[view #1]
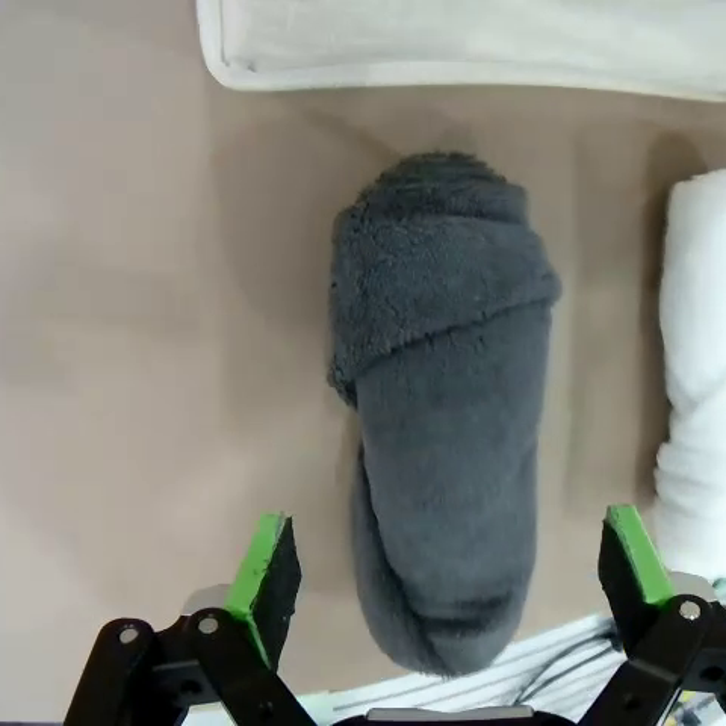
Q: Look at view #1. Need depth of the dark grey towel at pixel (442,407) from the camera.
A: 17.5 centimeters
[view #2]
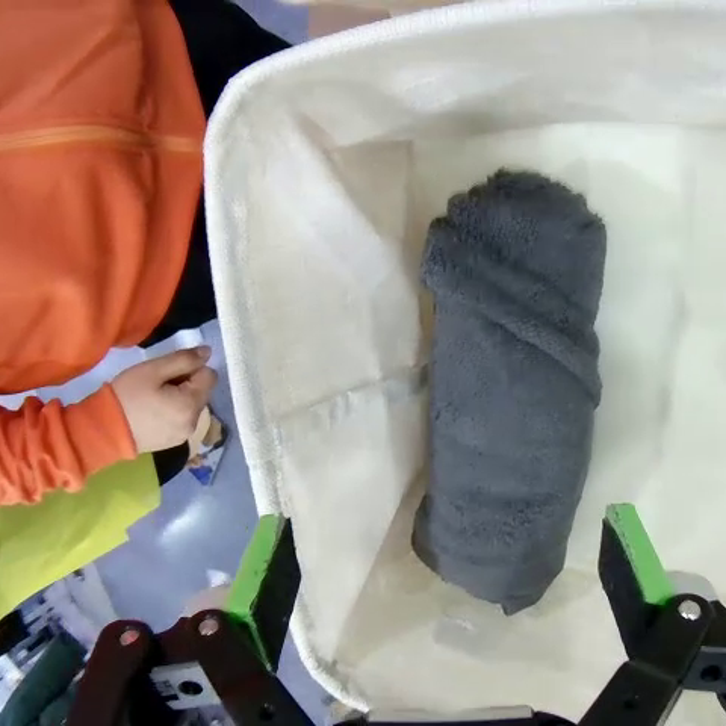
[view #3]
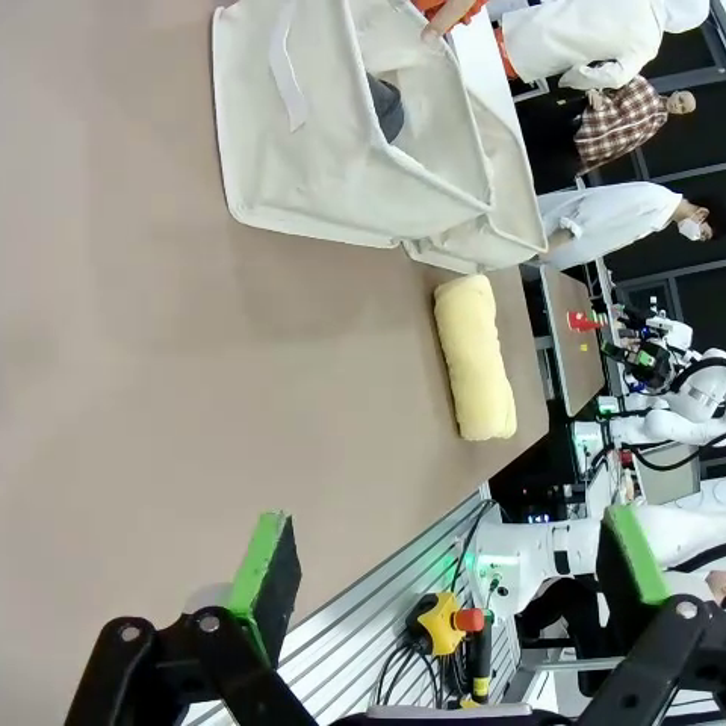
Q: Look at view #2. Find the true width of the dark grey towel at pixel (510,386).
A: 7.3 centimeters
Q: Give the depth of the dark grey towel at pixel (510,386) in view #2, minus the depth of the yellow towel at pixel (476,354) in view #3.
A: -47.8 centimeters
